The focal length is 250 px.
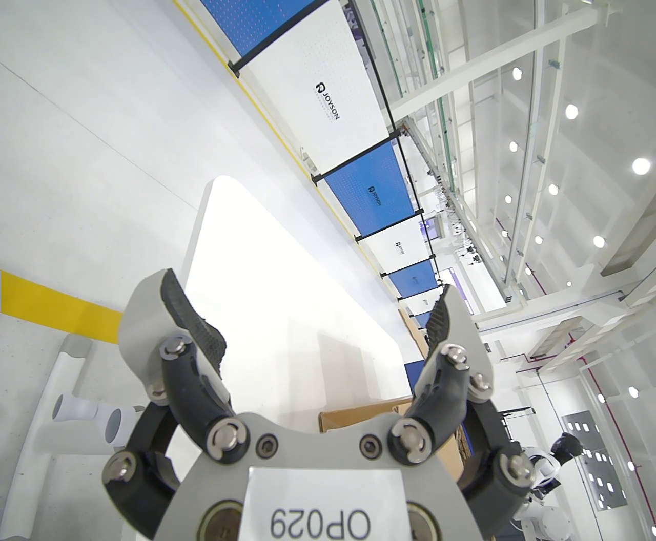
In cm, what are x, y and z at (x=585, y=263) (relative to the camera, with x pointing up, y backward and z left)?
(27.0, -476.9, -559.0)

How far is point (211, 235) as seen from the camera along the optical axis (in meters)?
0.265

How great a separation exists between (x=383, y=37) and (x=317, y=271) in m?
5.500

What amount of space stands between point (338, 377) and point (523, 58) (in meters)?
5.355

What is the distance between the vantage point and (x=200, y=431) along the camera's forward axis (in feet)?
0.207

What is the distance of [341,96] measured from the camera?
233.3 centimetres

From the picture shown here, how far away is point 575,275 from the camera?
5.203 metres

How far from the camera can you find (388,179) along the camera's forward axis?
10.400 ft

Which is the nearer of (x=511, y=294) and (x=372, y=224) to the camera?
(x=372, y=224)

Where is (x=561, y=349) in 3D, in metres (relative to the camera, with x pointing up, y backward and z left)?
(-2.127, -6.717, -7.111)

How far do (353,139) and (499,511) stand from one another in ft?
10.226

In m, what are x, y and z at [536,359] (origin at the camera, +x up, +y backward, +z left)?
(-2.532, -7.119, -6.635)

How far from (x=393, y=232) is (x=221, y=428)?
13.772 feet

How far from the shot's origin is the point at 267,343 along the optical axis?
0.288 meters

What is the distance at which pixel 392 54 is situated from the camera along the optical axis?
171.15 inches

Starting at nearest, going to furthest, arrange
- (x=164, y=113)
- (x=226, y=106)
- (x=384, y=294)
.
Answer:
(x=164, y=113) → (x=226, y=106) → (x=384, y=294)

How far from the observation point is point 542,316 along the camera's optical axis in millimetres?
5497

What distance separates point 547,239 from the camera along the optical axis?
5471mm

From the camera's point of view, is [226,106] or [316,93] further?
[316,93]

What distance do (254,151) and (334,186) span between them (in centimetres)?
151.0

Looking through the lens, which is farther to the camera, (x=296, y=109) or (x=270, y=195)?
(x=296, y=109)

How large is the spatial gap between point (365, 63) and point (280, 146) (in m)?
1.066

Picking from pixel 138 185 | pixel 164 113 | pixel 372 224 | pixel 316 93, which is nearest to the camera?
pixel 138 185
